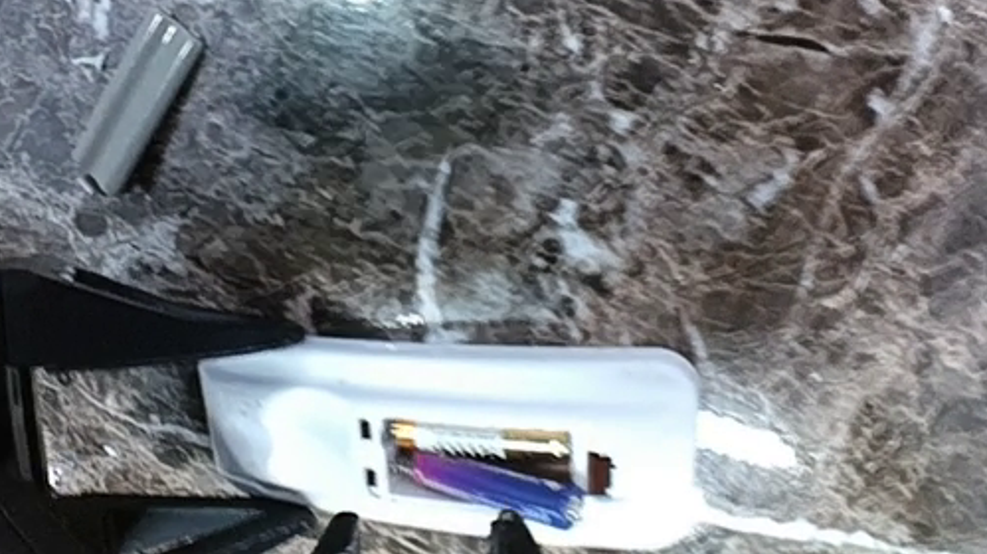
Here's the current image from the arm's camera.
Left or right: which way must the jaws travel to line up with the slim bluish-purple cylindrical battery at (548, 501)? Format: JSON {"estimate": "right"}
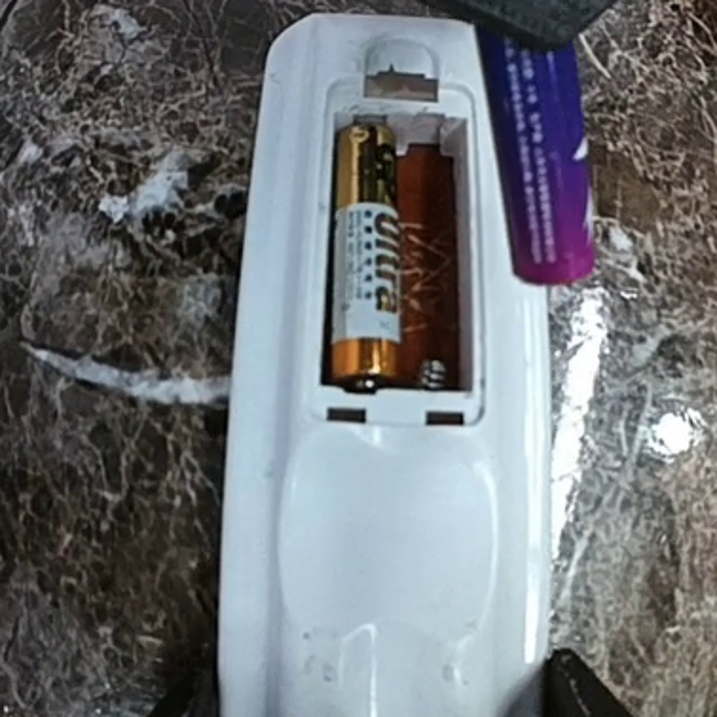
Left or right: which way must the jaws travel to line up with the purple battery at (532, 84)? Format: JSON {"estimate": "right"}
